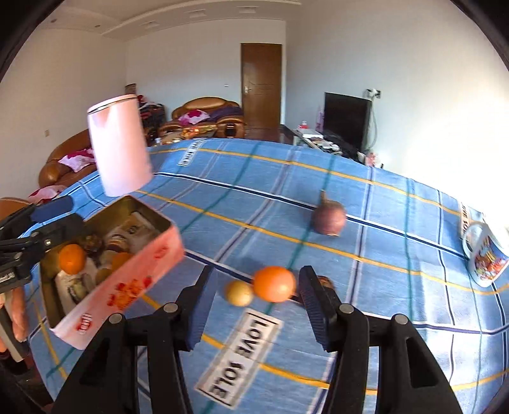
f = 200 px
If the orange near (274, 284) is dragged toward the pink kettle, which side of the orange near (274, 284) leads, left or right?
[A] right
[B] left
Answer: B
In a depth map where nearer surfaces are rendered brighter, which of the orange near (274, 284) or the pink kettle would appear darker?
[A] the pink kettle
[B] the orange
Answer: A
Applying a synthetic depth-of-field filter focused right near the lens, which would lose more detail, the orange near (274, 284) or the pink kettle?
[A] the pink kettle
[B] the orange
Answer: A
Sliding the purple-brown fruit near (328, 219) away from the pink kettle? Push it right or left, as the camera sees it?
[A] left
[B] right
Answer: B
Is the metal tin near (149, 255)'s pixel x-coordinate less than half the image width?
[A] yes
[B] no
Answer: A
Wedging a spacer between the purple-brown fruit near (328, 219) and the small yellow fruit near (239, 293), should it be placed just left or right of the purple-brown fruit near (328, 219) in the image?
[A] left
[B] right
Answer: A
